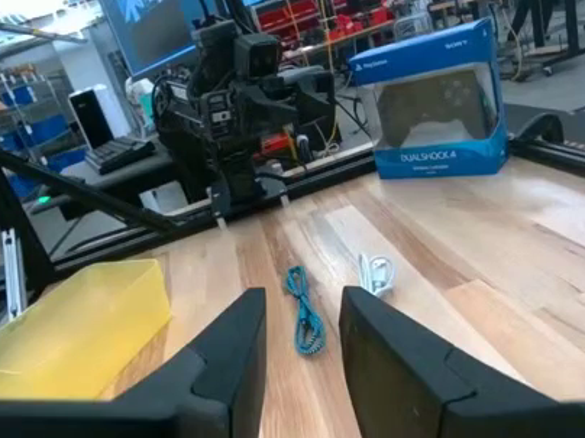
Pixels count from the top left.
The depth of the spot at [141, 357] is 45cm.
Between the spot at [468, 211] and the spot at [293, 211], the one closer to the camera is the spot at [468, 211].
In camera coordinates, the spot at [478, 23] has a depth of 56cm.
Between the spot at [455, 234] and the spot at [47, 178], the more distant from the lens is the spot at [47, 178].
